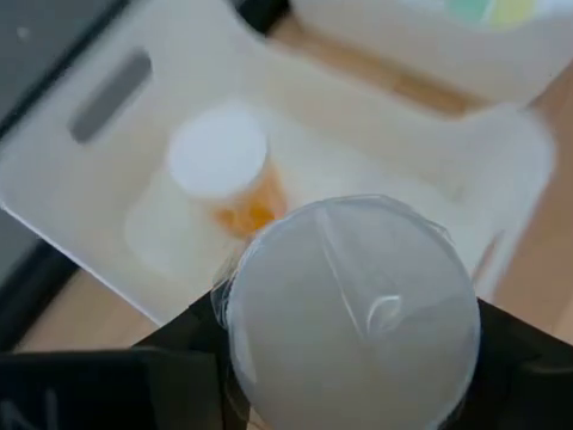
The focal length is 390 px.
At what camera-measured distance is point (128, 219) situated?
0.227 metres

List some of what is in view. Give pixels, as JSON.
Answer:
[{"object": "white-capped bottle", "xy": [346, 313]}]

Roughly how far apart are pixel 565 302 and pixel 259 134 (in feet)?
0.574

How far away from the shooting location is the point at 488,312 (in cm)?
7.2

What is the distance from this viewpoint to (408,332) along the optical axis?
0.067 m

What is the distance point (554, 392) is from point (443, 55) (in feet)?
0.685

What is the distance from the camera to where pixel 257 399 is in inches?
2.56

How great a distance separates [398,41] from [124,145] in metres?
0.165

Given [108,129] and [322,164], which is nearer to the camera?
[108,129]

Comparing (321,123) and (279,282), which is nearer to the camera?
(279,282)

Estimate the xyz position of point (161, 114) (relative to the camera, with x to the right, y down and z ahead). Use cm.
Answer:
(-7.0, -5.7, 22.2)

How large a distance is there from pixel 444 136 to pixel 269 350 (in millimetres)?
148

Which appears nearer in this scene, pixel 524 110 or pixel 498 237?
pixel 498 237

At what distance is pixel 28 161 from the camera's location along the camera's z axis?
17.8cm

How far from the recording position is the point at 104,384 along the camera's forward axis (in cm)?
3.6

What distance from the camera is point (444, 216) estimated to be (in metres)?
0.211

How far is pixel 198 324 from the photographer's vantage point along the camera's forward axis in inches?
2.78

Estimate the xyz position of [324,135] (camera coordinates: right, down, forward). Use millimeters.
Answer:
(23, -49, 238)
